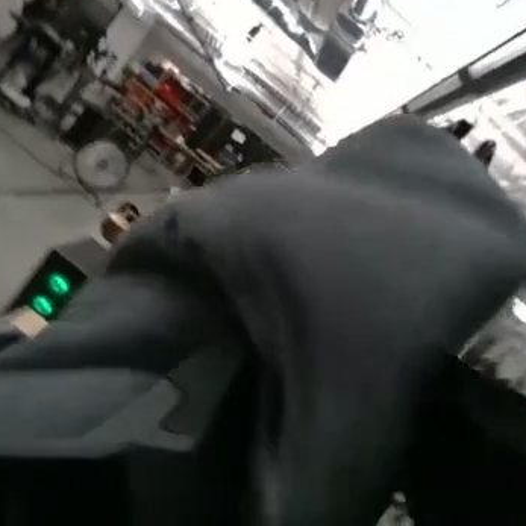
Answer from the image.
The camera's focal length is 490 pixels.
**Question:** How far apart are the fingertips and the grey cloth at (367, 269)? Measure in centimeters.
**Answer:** ~3.2 centimeters

